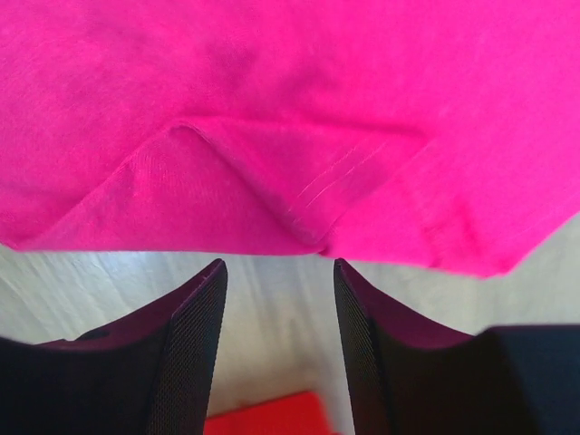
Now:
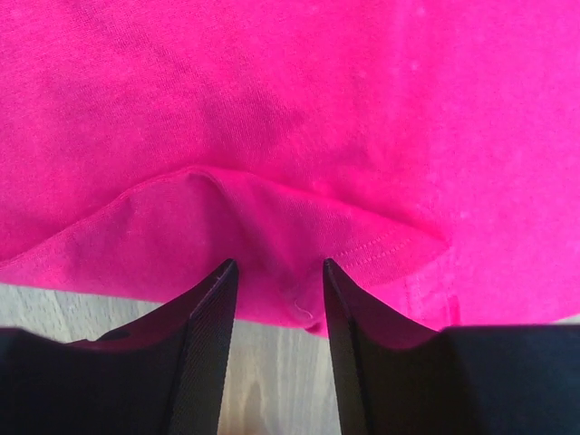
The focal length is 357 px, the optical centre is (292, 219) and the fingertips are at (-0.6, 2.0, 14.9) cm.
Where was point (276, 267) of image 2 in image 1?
[272, 199]
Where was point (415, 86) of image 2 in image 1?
[350, 0]
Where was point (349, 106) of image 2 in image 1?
[293, 33]
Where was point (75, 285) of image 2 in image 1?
[102, 244]
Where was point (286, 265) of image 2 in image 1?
[280, 195]
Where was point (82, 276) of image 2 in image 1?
[106, 236]
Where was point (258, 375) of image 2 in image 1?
[293, 310]
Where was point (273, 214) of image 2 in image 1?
[254, 149]
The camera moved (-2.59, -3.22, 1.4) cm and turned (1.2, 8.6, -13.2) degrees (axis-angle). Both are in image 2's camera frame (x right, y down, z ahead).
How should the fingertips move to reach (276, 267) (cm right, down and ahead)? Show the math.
Same point in image 1: (272, 199)
Lens distortion: small
Without the rotation = (272, 199) rotated by (-1.2, -8.6, 13.2) degrees = (222, 196)
Shift in y = 196 - 267 = -71 px
Pixels from centre = 196 - 219 = -23 px
Depth = (focal length · move down - pixels from centre · move ahead) / shift = (357 · (-3.22) - (-23) · 1.4) / (-71) = (-1149.54 - (-32.2)) / (-71) = -1117.34 / (-71) = 15.7 cm
Right of the camera = (x - centre x) · depth / focal length = (276 - 292) · 15.7 / 357 = -0.7 cm
Down from the camera = (y - centre y) · depth / focal length = (267 - 219) · 15.7 / 357 = 2.1 cm
From the fingertips = (right, down, depth) - fingertips = (-0.7, 2.1, 15.7) - (-0.6, 2.0, 14.9) = (-0.1, 0.1, 0.8) cm
Is that point where the fingertips would close? yes
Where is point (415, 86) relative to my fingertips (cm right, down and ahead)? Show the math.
Same point in image 1: (350, 0)
Lens distortion: small
Without the rotation = (350, 0) rotated by (-1.2, -8.6, 13.2) degrees = (342, 27)
Shift in x = 342 - 415 = -73 px
Pixels from centre = 342 - 292 = 50 px
Depth = (focal length · move right - pixels from centre · move ahead) / shift = (357 · (-2.59) - 50 · 1.4) / (-73) = (-924.63 - 70) / (-73) = -994.63 / (-73) = 13.6 cm
Right of the camera = (x - centre x) · depth / focal length = (415 - 292) · 13.6 / 357 = 4.7 cm
Down from the camera = (y - centre y) · depth / focal length = (86 - 219) · 13.6 / 357 = -5.1 cm
From the fingertips = (right, down, depth) - fingertips = (4.7, -5.1, 13.6) - (-0.6, 2.0, 14.9) = (5.3, -7.1, -1.3) cm
Is that point where the fingertips would close? no
